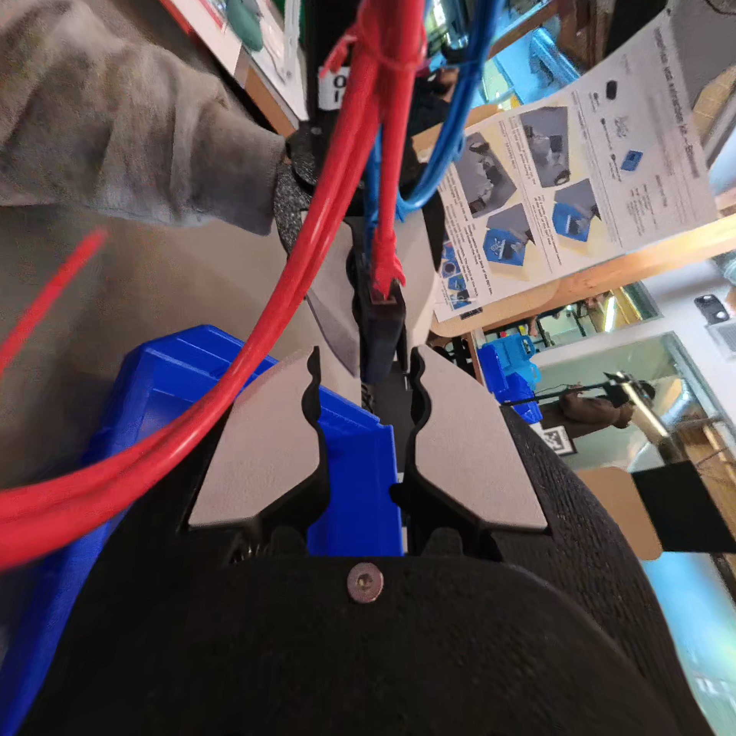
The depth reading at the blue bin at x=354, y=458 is 0.42 m.
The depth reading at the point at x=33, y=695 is 0.14 m.
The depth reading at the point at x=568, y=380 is 3.59 m.
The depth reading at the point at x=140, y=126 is 0.19 m.
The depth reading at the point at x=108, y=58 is 0.18 m.
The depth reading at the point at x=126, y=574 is 0.05 m.
